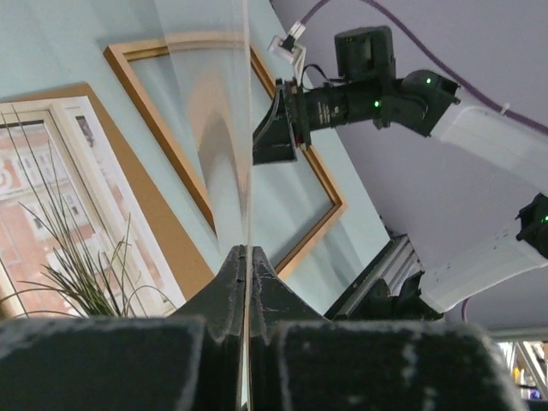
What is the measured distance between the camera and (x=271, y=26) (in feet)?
2.90

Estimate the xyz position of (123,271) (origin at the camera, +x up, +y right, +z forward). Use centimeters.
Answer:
(-8.0, -18.3, 43.7)

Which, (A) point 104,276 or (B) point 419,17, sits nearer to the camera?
(A) point 104,276

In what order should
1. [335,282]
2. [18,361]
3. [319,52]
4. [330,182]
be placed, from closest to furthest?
[18,361]
[335,282]
[330,182]
[319,52]

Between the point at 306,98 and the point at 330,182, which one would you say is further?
the point at 330,182

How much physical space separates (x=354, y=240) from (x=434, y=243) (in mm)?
286

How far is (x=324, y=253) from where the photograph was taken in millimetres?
733

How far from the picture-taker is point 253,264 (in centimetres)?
11.7

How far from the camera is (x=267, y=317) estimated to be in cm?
7.7

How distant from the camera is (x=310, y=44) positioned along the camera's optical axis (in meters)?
0.97

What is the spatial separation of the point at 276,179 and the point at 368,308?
316mm

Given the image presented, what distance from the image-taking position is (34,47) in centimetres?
45.0

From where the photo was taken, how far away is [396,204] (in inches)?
39.23

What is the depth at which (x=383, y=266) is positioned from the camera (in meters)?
0.87

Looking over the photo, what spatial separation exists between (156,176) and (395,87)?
344 mm

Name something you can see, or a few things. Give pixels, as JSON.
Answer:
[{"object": "thin clear pane", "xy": [220, 128]}]

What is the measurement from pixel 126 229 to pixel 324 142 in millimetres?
547

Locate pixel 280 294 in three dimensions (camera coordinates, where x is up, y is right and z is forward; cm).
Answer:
(-2.2, 0.1, 9.1)
